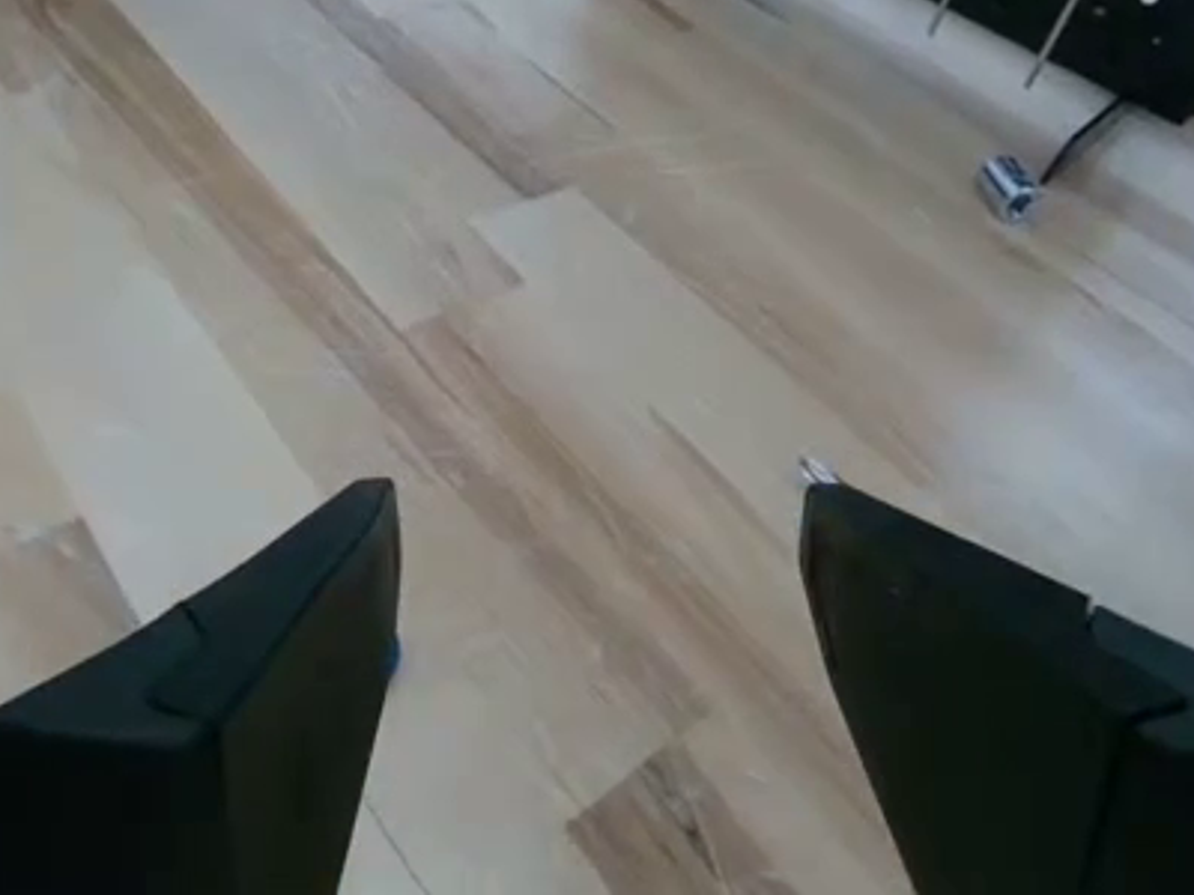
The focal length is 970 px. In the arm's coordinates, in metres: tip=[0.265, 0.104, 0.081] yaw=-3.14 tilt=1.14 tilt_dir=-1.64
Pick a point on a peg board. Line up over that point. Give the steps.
Peg board: pixel (1177, 1)
Going straight down, the gripper lands at: (498, 824)
Offset right in the image: about 0.249 m
Offset up in the image: about 0.295 m
Image right, in the arm's axes = (cos(yaw), sin(yaw)) = (cos(-3.14), sin(-3.14)) = (-1.000, -0.002)
Image up, in the arm's axes = (-sin(yaw), cos(yaw)) = (0.002, -1.000)
Move = offset right * image right + offset up * image up = 0.249 * (-1.000, -0.002) + 0.295 * (0.002, -1.000) = (-0.248, -0.295) m
New position = tip + move = (0.265, 0.104) + (-0.248, -0.295) = (0.017, -0.191) m
Length of the move = sqrt((-0.248)^2 + (-0.295)^2) = 0.385 m
Lined up already (within 0.02 m)? 0.385 >= 0.02, so no
